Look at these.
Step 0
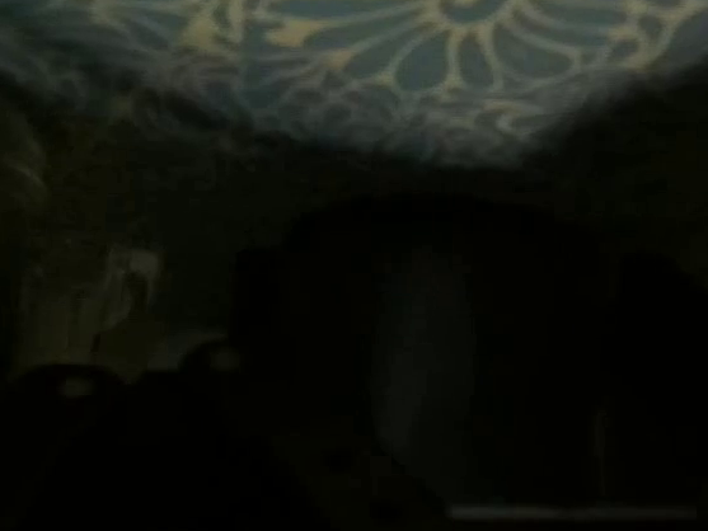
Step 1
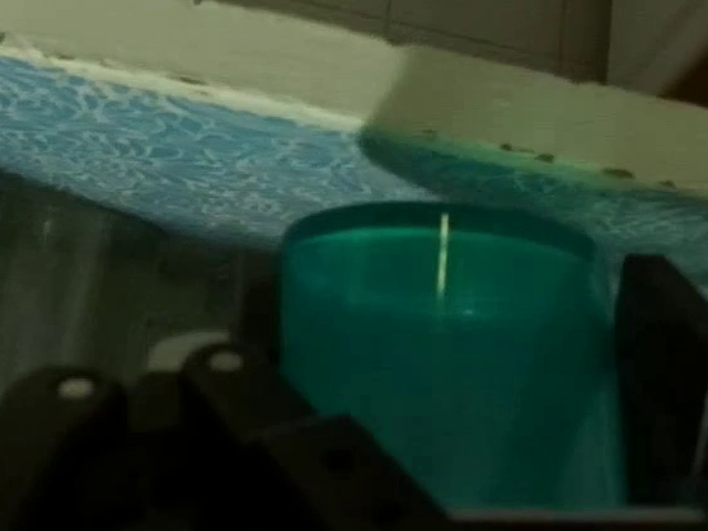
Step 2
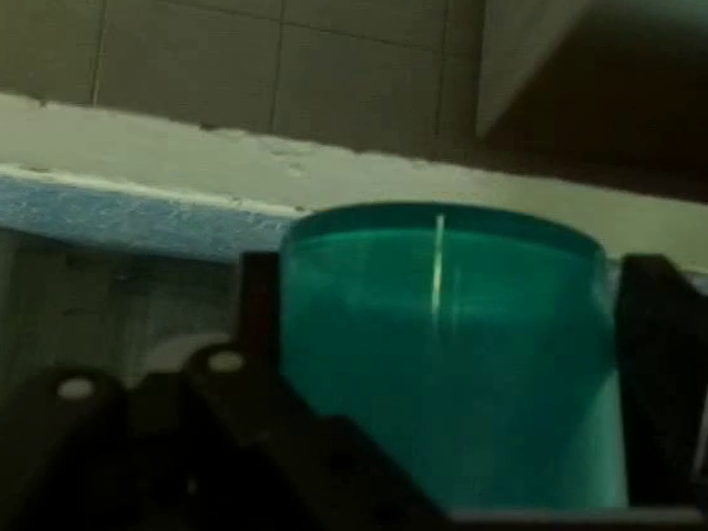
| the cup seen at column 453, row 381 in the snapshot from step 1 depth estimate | 15.2cm |
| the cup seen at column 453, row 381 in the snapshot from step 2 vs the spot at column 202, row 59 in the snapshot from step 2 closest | the cup seen at column 453, row 381 in the snapshot from step 2 |
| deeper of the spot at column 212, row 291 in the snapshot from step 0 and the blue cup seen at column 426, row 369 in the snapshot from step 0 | the spot at column 212, row 291 in the snapshot from step 0 |
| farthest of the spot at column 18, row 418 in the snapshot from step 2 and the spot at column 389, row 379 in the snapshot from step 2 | the spot at column 389, row 379 in the snapshot from step 2 |
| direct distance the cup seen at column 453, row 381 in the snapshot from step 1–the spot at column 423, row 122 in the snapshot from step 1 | 7.5cm |
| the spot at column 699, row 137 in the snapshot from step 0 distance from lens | 12.2cm |
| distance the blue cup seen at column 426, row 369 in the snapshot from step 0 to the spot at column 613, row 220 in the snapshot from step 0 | 3.8cm |
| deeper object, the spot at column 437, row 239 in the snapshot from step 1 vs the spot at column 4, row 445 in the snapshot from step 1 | the spot at column 437, row 239 in the snapshot from step 1 |
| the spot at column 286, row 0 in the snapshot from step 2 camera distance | 62.3cm |
